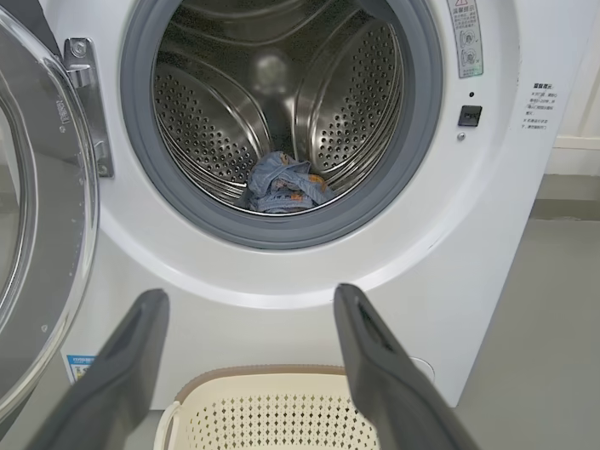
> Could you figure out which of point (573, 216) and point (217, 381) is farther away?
Point (573, 216)
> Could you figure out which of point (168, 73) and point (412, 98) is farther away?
Point (168, 73)
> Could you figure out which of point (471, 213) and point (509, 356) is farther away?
Point (509, 356)
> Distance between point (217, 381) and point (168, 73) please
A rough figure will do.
17 inches
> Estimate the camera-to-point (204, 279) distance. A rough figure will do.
19 inches
